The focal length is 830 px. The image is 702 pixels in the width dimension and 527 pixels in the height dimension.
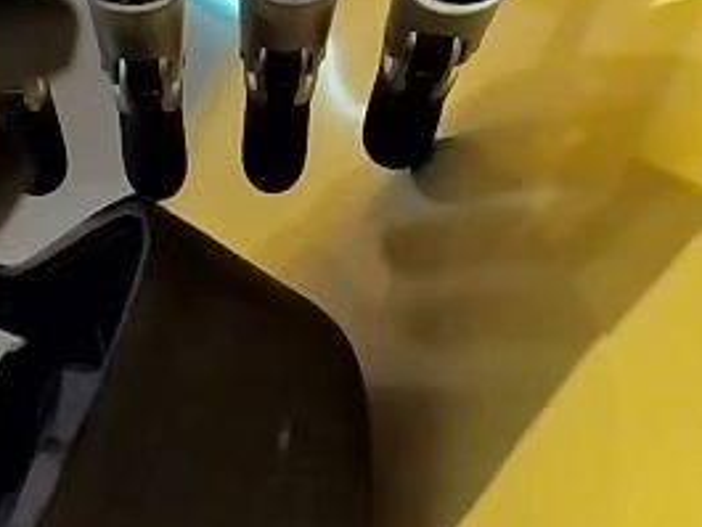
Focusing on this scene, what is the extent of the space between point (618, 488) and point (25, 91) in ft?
0.38

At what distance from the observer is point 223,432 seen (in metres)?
0.12

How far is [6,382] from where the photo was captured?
152 millimetres

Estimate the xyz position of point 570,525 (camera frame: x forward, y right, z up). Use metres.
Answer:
(0.123, 0.031, -0.038)

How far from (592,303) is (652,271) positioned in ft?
0.03

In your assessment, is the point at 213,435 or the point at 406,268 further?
the point at 406,268

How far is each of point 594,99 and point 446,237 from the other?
35mm

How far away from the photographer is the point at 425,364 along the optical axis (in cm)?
15.6

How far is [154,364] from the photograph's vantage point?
0.12m

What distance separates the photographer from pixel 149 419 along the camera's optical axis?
0.11 metres

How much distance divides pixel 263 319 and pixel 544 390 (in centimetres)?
4.5

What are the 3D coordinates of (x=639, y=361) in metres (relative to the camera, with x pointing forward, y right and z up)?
(0.126, 0.040, -0.014)

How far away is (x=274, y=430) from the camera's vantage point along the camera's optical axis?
5.09 inches

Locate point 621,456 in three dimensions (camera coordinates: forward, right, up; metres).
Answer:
(0.122, 0.037, -0.027)

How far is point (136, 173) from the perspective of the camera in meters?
0.17

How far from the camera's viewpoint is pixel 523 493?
0.13 metres

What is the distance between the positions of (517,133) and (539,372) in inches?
2.08

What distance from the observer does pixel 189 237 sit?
13.0 cm

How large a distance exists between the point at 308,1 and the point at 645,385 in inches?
2.93

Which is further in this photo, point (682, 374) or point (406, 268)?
point (406, 268)
